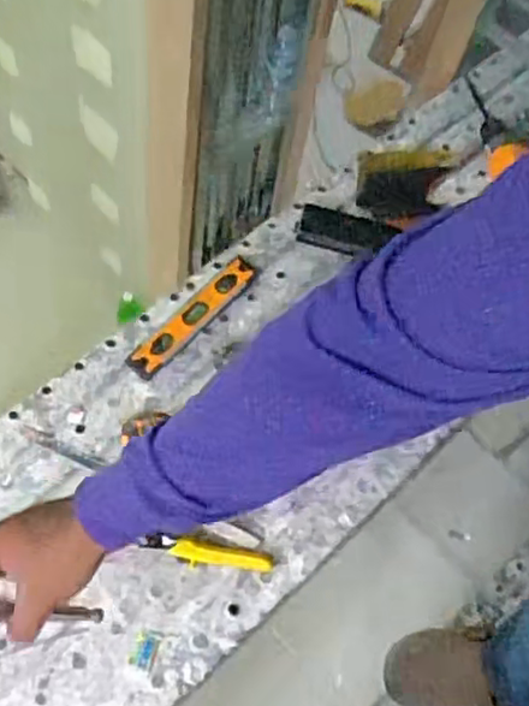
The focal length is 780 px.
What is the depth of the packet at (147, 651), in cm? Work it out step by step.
Edge pixels: (153, 631), (137, 669)
True size ≈ 4.3 cm
Size in the image = sqrt((153 - 137)^2 + (669 - 631)^2) = 41 px
Depth = focal length * true size / size in the image = 780 * 4.3 / 41 = 81.8 cm
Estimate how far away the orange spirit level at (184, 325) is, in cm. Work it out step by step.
Edge pixels: (134, 371), (250, 262)
True size ≈ 20.8 cm
Size in the image = sqrt((250 - 134)^2 + (371 - 262)^2) = 159 px
Depth = focal length * true size / size in the image = 780 * 20.8 / 159 = 102.0 cm
